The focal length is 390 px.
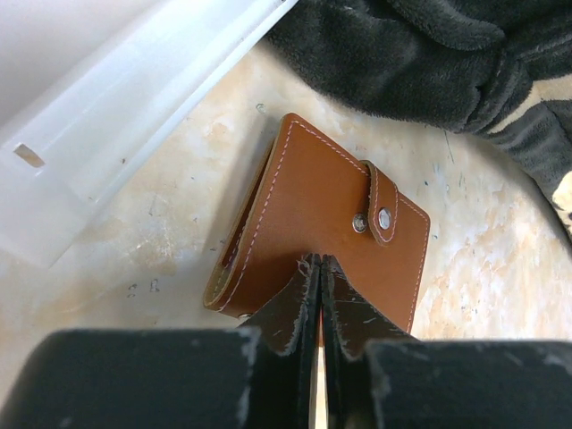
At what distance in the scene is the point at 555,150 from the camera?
0.241 m

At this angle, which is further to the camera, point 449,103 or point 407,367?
point 449,103

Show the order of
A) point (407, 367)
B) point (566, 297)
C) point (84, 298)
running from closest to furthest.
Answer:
point (407, 367), point (84, 298), point (566, 297)

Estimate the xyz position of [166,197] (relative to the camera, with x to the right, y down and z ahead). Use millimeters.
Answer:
(-39, -5, 132)

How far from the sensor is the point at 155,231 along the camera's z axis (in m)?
0.129

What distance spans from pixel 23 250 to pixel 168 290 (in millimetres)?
60

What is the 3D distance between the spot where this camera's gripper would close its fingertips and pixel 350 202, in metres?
0.033

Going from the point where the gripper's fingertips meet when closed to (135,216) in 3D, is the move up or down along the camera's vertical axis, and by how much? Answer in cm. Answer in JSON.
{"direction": "up", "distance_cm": 1.9}

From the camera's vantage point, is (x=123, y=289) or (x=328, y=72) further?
(x=328, y=72)

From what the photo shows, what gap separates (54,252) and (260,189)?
7.1 centimetres

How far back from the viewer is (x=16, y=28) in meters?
0.108

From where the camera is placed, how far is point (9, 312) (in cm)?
10.6

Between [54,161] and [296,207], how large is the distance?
87 mm

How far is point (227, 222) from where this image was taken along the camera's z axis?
146 millimetres

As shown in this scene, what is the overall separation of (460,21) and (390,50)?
28 millimetres

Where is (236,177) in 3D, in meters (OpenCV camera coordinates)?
(-0.018, -0.014, 0.148)

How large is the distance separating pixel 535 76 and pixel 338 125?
0.309ft

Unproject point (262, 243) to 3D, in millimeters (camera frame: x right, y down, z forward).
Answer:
(-8, 10, 138)

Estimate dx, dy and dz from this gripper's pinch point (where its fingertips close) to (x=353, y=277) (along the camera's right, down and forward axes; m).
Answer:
(0.016, 0.008, 0.016)

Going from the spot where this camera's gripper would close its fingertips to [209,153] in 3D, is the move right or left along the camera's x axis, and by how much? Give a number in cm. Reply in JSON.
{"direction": "left", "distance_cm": 4.0}

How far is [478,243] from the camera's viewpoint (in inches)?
10.74

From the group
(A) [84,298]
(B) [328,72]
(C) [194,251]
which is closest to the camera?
(A) [84,298]

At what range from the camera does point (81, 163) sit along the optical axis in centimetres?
8.0

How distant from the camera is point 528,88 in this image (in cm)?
17.3

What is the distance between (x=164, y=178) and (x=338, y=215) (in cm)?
6.9

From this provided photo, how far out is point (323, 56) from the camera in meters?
0.152

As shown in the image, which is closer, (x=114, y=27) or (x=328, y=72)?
(x=114, y=27)
